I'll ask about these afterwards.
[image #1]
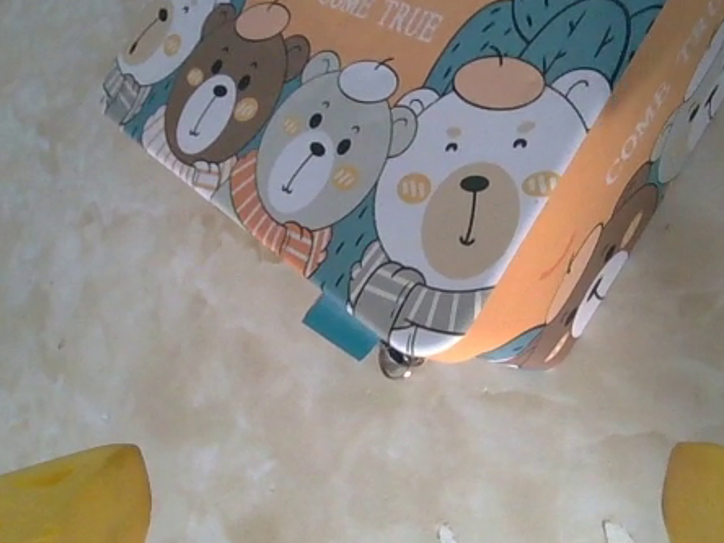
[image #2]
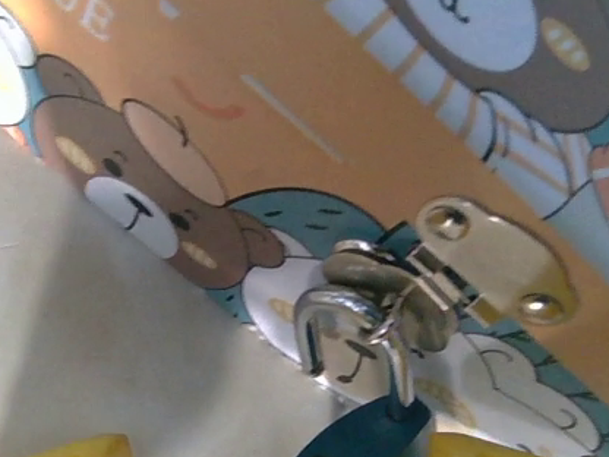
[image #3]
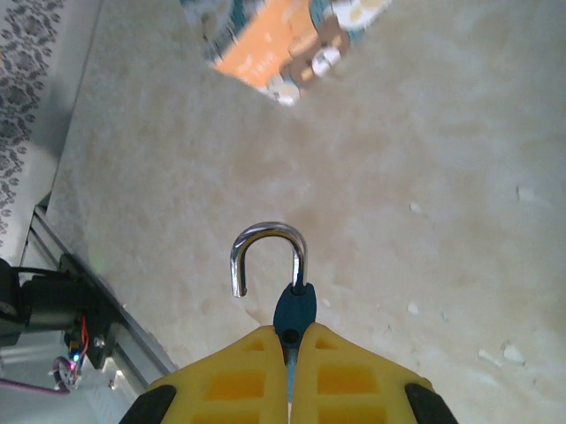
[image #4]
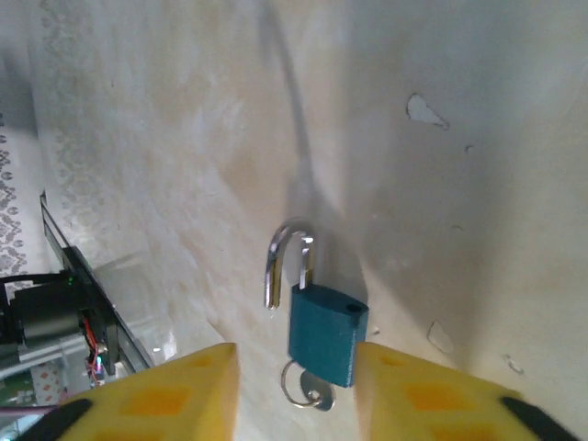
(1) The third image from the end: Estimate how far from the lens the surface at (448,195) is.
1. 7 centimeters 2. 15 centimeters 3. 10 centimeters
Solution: 1
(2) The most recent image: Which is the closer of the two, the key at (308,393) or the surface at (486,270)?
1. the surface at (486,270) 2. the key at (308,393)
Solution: 1
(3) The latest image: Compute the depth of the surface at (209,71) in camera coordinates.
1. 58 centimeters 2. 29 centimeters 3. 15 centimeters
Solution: 3
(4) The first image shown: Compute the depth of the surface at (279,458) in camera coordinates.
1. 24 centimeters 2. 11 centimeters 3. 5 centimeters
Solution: 1
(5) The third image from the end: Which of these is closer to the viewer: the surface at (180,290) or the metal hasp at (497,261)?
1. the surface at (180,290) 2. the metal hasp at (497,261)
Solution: 2
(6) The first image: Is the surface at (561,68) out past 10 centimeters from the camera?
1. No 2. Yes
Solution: 2
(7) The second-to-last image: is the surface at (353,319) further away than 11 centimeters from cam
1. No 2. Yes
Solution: 2
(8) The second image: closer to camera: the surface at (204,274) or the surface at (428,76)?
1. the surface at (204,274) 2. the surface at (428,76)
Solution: 2
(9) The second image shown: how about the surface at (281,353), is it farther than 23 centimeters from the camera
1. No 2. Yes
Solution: 1
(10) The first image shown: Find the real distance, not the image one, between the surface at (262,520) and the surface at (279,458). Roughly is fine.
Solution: 2 centimeters
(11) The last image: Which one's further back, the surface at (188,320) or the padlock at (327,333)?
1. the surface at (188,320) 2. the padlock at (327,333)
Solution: 1
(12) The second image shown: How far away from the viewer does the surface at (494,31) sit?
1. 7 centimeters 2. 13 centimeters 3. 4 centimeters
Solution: 1
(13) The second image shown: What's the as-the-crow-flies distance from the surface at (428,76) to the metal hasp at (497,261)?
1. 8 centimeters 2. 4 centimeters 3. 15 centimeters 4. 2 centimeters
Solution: 4
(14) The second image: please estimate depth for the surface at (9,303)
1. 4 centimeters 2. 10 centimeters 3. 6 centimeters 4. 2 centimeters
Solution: 2
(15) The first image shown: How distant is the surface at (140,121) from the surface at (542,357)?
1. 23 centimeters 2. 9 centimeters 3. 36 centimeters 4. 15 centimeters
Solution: 4
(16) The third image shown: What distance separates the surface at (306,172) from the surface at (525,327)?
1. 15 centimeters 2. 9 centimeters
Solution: 1
